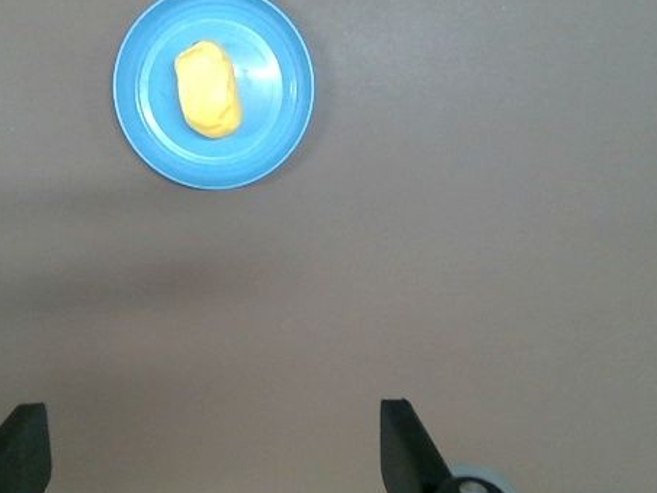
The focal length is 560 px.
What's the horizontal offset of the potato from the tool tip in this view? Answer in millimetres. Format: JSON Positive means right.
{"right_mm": -26}
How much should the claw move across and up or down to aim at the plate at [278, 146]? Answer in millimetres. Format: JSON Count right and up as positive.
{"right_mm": 41, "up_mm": 72}
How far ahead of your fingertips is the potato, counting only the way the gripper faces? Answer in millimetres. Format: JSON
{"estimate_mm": 376}
